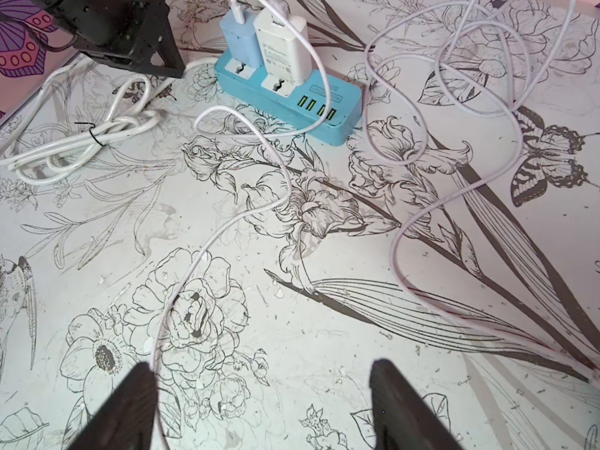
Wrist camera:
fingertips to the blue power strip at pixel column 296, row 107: 27.7 centimetres
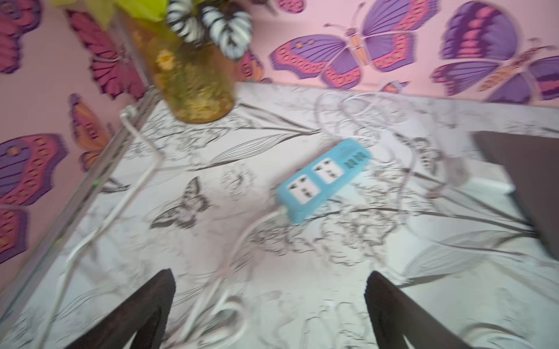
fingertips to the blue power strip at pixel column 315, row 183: 19.0 centimetres
